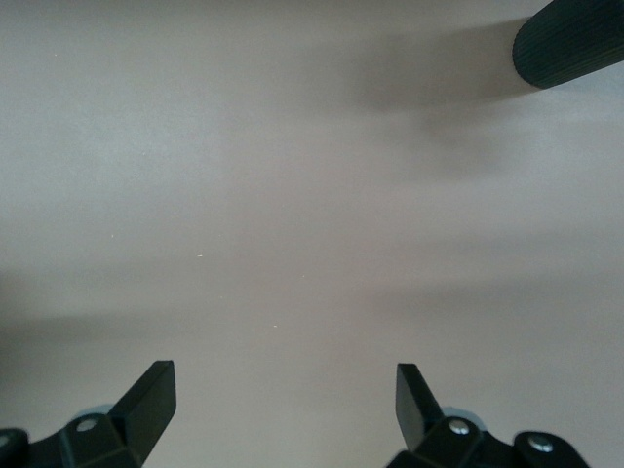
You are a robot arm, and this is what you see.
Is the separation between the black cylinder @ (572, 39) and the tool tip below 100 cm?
Yes
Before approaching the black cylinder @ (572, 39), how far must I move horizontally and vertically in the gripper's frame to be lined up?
27.5 cm right; 23.2 cm up
